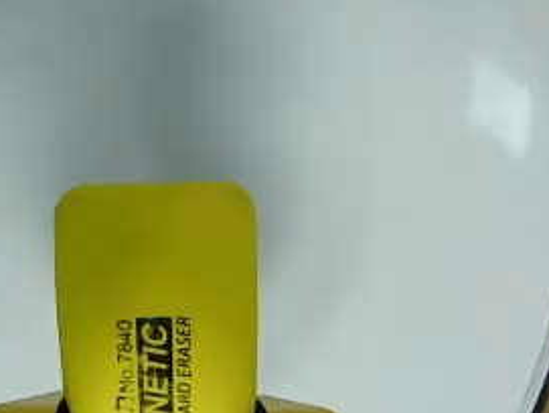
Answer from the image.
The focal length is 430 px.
How far into the scene is the point at x=404, y=367, counting from the camera? No need to be exact.
Around 207 millimeters.
Estimate how far from the lens the point at x=446, y=316 is. No need to be exact.
Around 216 millimeters.
Depth estimate for the point at x=351, y=106, please. No need to be exact.
Around 211 millimeters.
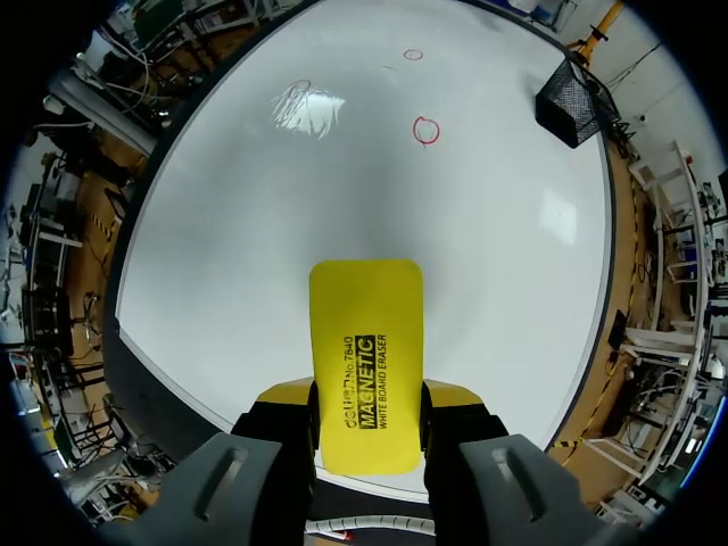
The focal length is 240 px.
How far into the scene is the point at x=328, y=204, counting from the camera? No need to be exact.
Around 194 millimeters.
Estimate how far from the lens the point at x=352, y=112 is. No need to be exact.
Around 201 millimeters.
Depth estimate for the point at x=176, y=325, please. No need to be exact.
Around 190 millimeters.
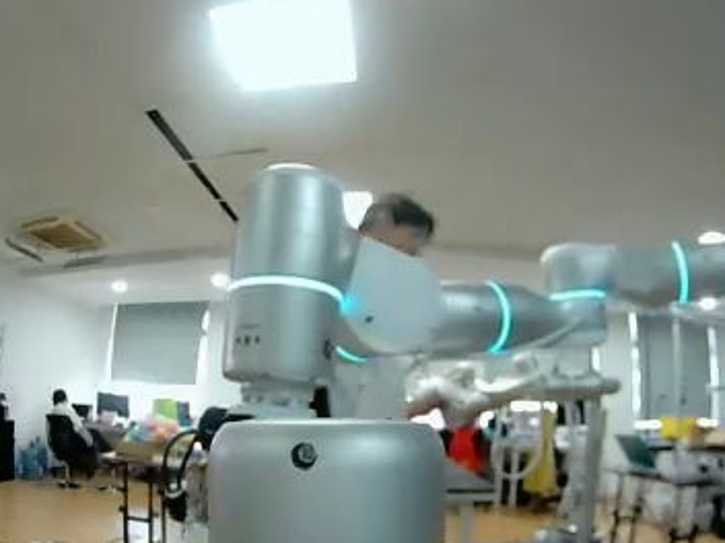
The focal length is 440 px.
How far into the scene is the point at x=73, y=410, counting from the camera? No need to be exact.
Around 4084 millimeters.
Estimate how far from the lens the point at x=250, y=118 is. No need to be exact.
Around 2412 millimeters.
Depth estimate for the point at x=680, y=418, please. No need to be exact.
Around 3642 millimeters.
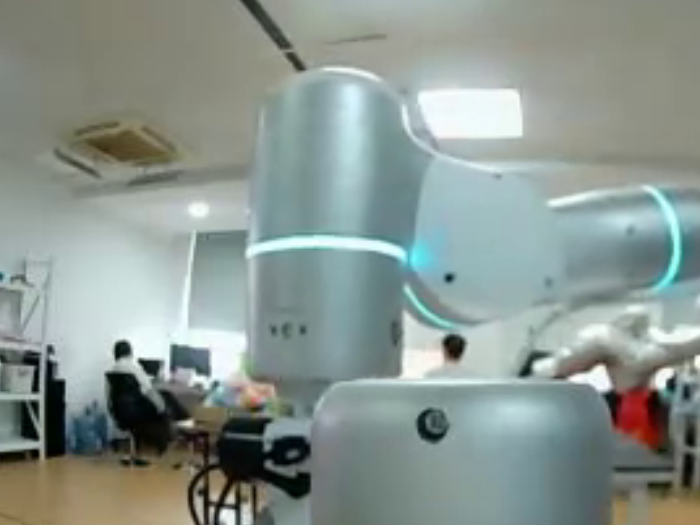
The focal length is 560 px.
How far into the scene is the point at x=14, y=210, counting from the camera? No need to be exact.
Around 4350 millimeters.
Estimate how far from the lens the point at x=588, y=30 is. No need to be exact.
Around 2356 millimeters.
Depth estimate for the point at x=163, y=463, please. No need to be exact.
Around 4642 millimeters.
